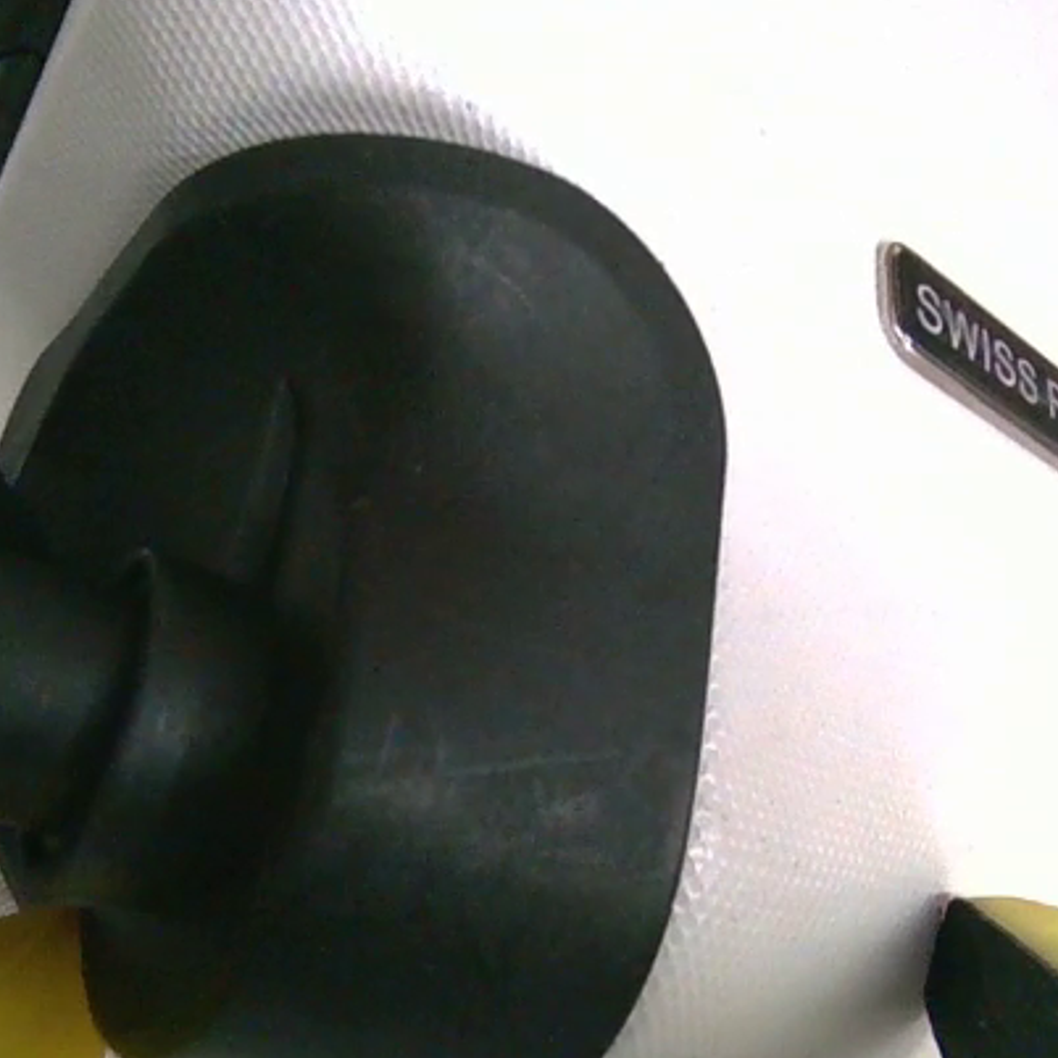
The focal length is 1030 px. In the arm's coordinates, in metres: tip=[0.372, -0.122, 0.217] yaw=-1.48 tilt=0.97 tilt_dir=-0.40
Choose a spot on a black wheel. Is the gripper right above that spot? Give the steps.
Black wheel: pixel (396, 682)
Where the gripper would land: (528, 955)
Offset right in the picture ≈ -0.028 m
Offset up in the picture ≈ 0.016 m
Picture right, in the arm's axes = (cos(yaw), sin(yaw)) = (cos(-1.48), sin(-1.48)) = (0.091, -0.996)
Picture up, in the arm's axes = (-sin(yaw), cos(yaw)) = (0.996, 0.091)
Move = offset right · picture right + offset up · picture up = -0.028 · (0.091, -0.996) + 0.016 · (0.996, 0.091) = (0.013, 0.029) m
New position = tip + move = (0.372, -0.122) + (0.013, 0.029) = (0.385, -0.093) m
Distance to move = √(0.013² + 0.029²) = 0.032 m
Lined up (within 0.02 m)? 0.032 ≥ 0.02, so no
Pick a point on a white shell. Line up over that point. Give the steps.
White shell: pixel (1027, 659)
Where the gripper would land: (528, 955)
Offset right in the picture ≈ 0.049 m
Offset up in the picture ≈ 0.030 m
Picture right, in the arm's axes = (cos(yaw), sin(yaw)) = (cos(-1.48), sin(-1.48)) = (0.091, -0.996)
Picture up, in the arm's axes = (-sin(yaw), cos(yaw)) = (0.996, 0.091)
Move = offset right · picture right + offset up · picture up = 0.049 · (0.091, -0.996) + 0.030 · (0.996, 0.091) = (0.034, -0.046) m
New position = tip + move = (0.372, -0.122) + (0.034, -0.046) = (0.406, -0.168) m
Distance to move = √(0.034² + (-0.046)²) = 0.057 m
Lined up already (within 0.02 m)? 0.057 ≥ 0.02, so no
